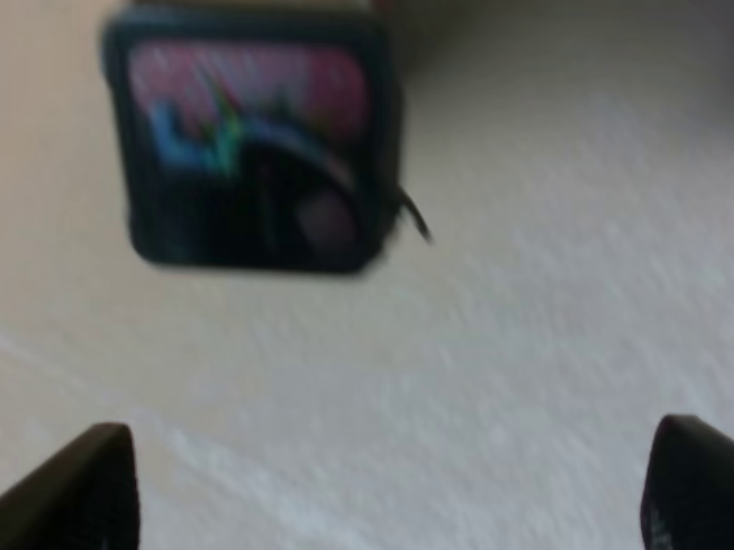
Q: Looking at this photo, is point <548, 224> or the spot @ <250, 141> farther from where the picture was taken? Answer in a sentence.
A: The more distant is point <548, 224>.
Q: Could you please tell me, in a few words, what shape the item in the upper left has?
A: Roughly rectangular with rounded corners
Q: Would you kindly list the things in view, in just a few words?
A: Dark-framed object with a colourful front, two gripper fingertips, pale surface
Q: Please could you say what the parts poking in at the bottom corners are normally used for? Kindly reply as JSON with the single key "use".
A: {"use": "gripping and holding objects"}
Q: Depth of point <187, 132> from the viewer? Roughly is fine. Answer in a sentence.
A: It's roughly 5 inches from the lens.
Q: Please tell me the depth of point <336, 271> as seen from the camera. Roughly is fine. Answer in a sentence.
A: That's 5 inches.
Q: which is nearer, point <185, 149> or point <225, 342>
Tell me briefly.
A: point <185, 149>
